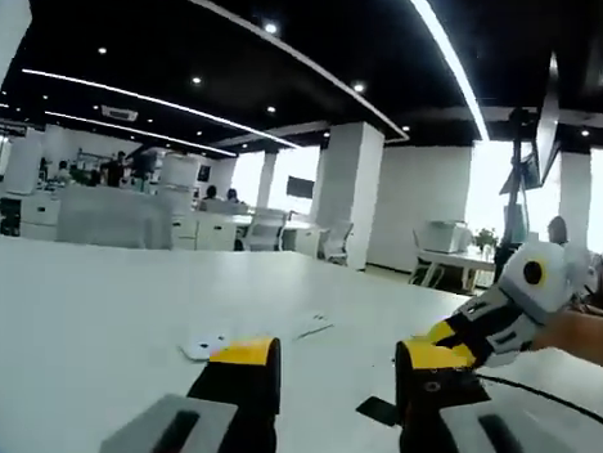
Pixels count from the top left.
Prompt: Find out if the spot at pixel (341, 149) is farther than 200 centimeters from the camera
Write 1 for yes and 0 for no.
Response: 1

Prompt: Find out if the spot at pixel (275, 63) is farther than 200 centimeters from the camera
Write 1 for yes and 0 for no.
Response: 1

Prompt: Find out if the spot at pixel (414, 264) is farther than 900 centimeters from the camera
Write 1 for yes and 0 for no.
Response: 0

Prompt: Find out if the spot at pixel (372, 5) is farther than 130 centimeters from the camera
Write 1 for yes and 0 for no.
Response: 1

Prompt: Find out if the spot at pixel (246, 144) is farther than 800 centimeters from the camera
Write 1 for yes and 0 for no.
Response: 0

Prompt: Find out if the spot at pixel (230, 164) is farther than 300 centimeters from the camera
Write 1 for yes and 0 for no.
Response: 1

